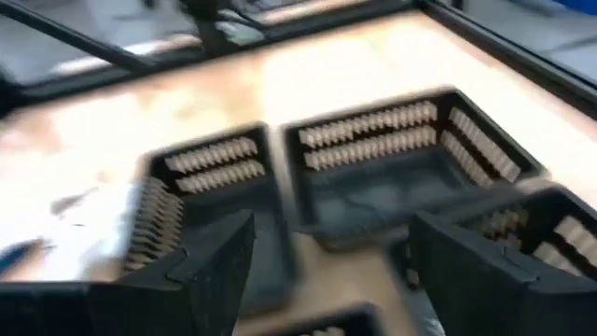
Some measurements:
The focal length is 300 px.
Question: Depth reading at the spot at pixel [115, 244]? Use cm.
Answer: 24.7

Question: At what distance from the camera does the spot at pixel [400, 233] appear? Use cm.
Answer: 16.9

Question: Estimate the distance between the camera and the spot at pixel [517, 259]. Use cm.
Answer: 6.8

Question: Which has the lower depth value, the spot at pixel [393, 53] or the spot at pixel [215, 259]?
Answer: spot at pixel [215, 259]

